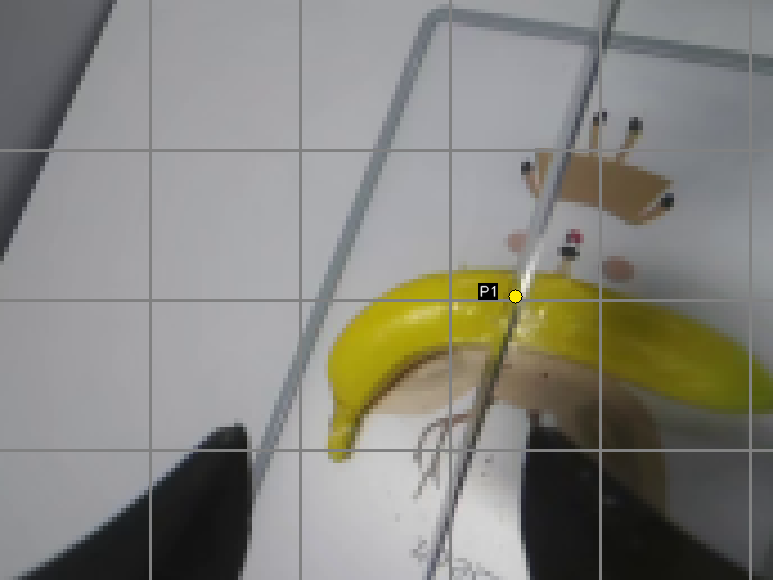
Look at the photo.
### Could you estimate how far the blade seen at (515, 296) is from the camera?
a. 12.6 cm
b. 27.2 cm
b

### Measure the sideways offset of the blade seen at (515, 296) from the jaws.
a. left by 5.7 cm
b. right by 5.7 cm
b

